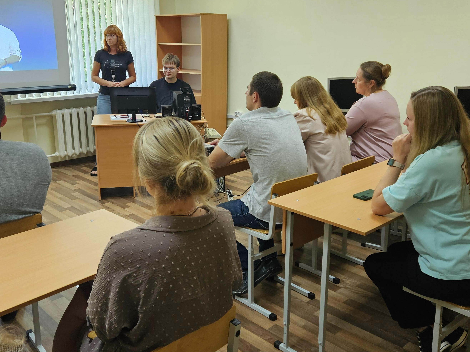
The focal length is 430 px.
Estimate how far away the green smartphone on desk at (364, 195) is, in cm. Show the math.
Edges: (353, 197), (374, 190)
Real span ~ 11.2 cm
Apparent span = sqrt((374 - 353)**2 + (197 - 190)**2) = 22 px
Depth = focal length * real span / apparent span = 430 * 11.2 / 22 = 218.9 cm
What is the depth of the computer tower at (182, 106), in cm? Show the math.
Edges: (185, 87), (183, 118)
Real span ~ 30.1 cm
Apparent span = sqrt((185 - 183)**2 + (118 - 87)**2) = 31 px
Depth = focal length * real span / apparent span = 430 * 30.1 / 31 = 417.5 cm
